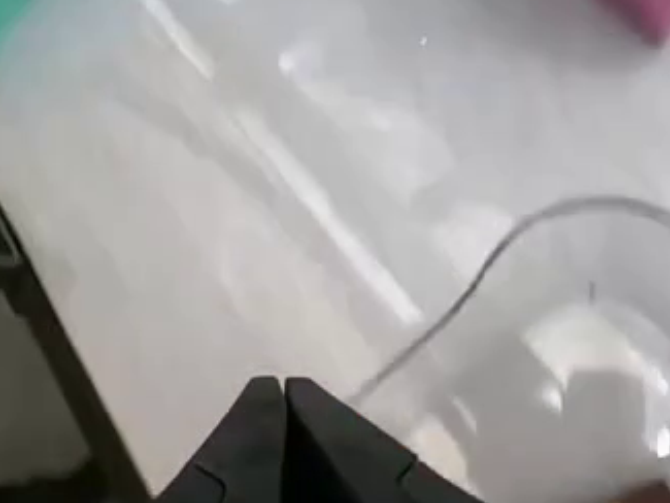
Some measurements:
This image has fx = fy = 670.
Quick one: depth of point (563, 52)? Round it. Tell me briefly.
Maybe 32 centimetres.

How far from the camera would you say point (67, 444) is? Round it. Tell me briefly.
Looks like 38 centimetres.

What's the camera's distance to point (405, 479)? Round it. Tell me briefly.
Looks like 7 centimetres.

From where this photo was taken, how far away is point (487, 233)? Round it. Tell me briefly.
Depth: 32 centimetres.

Let me know the depth of point (421, 293). Round it. Tell me briefly.
Looks like 32 centimetres.

Range to point (561, 396)? Round it. Answer in a sentence.
It's roughly 29 centimetres from the lens.

Give me the depth of point (425, 180). Round it. Answer in a sentence.
I'd estimate 33 centimetres.

